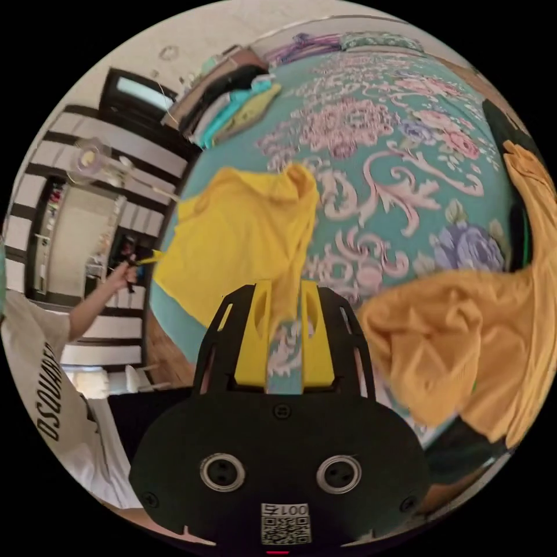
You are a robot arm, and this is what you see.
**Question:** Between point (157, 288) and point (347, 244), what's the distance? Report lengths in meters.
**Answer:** 0.675 meters

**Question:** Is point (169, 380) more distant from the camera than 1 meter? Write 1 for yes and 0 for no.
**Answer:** 1

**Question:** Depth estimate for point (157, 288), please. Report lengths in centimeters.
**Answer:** 54.9 centimeters

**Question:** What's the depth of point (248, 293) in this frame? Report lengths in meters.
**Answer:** 0.102 meters

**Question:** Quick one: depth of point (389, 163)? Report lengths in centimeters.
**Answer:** 19.4 centimeters

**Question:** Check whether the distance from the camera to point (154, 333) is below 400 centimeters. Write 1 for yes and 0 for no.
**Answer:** 1

